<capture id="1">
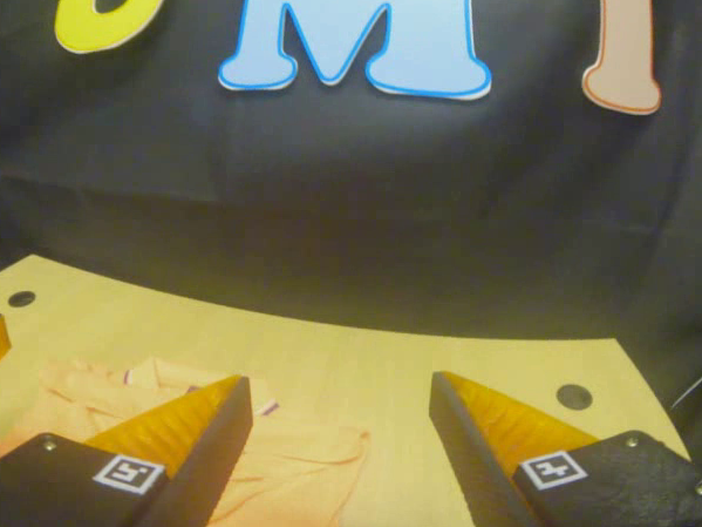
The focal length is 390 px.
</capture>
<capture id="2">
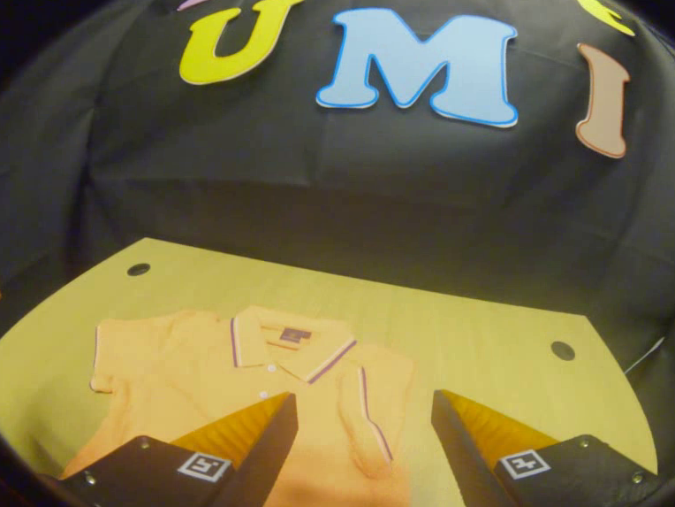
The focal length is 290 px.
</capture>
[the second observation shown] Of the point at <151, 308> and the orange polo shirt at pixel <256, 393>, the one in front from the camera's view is the orange polo shirt at pixel <256, 393>.
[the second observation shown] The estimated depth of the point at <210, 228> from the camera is 59.8 cm.
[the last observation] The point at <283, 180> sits 52.0 cm from the camera.
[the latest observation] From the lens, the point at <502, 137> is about 39.3 cm away.
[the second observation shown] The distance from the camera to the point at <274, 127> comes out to 49.0 cm.
